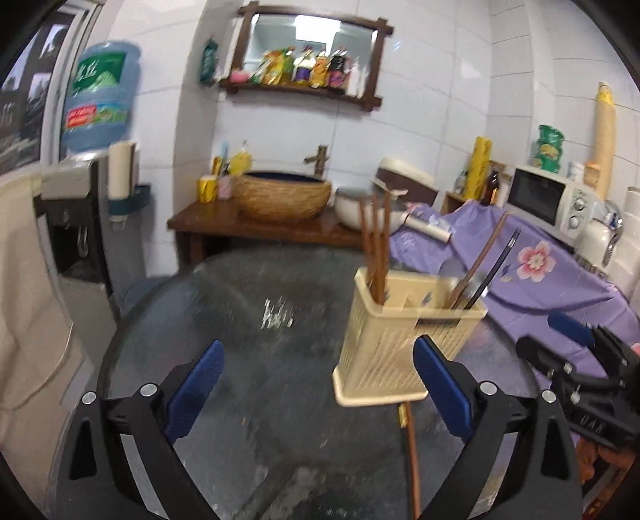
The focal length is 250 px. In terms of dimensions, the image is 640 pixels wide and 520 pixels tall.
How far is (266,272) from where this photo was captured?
532mm

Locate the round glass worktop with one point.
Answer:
(249, 373)

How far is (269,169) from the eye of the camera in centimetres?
110.7

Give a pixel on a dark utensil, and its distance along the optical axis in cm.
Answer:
[497,264], 22.5 cm

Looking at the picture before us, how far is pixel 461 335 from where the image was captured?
0.226 metres

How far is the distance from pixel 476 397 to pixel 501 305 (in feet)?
2.614

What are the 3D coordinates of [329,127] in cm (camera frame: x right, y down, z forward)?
(4.5, -67.6, 103.6)

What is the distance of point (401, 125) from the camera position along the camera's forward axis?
3.426 ft

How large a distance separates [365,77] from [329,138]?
15.01 inches

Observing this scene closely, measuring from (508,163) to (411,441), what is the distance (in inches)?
52.32

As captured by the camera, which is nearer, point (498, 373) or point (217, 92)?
point (498, 373)

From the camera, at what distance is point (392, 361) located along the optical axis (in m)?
0.233

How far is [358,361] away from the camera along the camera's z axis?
23.2cm

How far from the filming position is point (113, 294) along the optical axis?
626 mm

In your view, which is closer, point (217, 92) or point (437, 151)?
point (217, 92)

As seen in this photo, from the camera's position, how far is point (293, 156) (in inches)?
42.83

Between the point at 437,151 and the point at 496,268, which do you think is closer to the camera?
the point at 496,268

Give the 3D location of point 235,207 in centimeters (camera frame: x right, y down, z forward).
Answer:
(-34.4, -25.4, 94.2)

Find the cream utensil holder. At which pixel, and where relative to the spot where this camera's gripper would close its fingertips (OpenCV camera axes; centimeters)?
(400, 344), offset (7.8, 3.7, 8.9)

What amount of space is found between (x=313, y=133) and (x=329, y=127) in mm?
82
